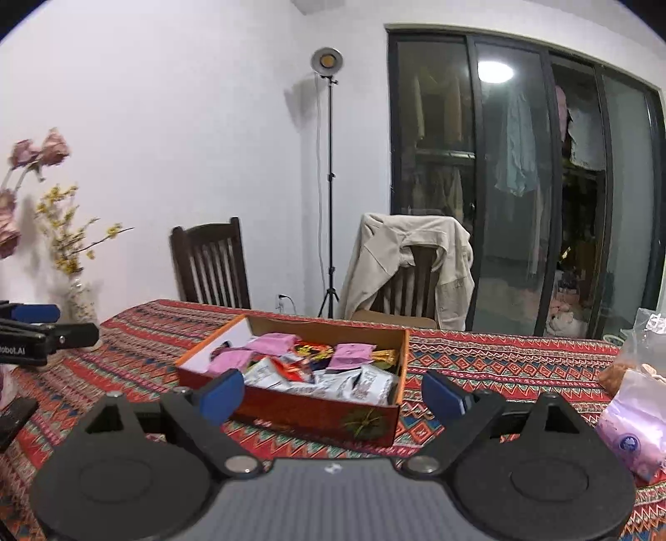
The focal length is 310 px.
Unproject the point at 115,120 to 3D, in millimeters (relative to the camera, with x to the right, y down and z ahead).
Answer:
(-636, -523, 614)

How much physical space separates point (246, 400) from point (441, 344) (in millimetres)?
414

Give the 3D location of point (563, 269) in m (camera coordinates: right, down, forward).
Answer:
(2.638, -0.357, 2.824)

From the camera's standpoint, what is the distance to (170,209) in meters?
0.920

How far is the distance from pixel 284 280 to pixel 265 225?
15.70 inches

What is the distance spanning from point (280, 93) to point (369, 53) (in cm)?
68.0

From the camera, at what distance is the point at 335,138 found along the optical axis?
5.769ft

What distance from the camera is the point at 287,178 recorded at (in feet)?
5.711

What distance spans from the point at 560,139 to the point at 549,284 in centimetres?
100.5

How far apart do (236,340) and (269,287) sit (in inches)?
45.09

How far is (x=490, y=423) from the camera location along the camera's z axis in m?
0.072

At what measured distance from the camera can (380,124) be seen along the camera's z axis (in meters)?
1.689

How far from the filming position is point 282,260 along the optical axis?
1.805 meters

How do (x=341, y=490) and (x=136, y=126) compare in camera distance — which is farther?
(x=136, y=126)

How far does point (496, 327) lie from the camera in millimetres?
2089

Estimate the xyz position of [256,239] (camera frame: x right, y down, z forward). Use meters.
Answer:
(-0.390, -0.307, 1.502)

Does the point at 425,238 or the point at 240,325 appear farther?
the point at 425,238

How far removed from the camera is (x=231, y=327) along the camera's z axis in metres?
0.552

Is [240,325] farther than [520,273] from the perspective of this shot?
No

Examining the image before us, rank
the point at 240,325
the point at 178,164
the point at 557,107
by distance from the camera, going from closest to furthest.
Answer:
the point at 240,325 < the point at 178,164 < the point at 557,107

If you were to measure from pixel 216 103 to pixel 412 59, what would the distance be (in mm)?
1447

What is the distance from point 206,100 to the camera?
3.171ft

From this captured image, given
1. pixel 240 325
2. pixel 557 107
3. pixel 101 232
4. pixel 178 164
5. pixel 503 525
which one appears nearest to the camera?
pixel 503 525
